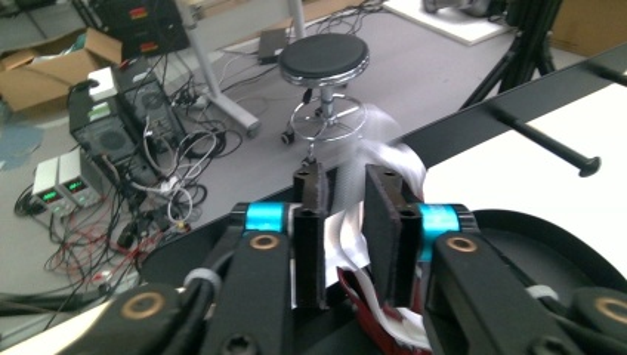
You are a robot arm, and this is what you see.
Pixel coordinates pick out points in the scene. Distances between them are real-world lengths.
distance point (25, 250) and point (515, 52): 2.02 m
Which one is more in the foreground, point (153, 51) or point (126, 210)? point (126, 210)
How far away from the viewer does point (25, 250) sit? 1.23 m
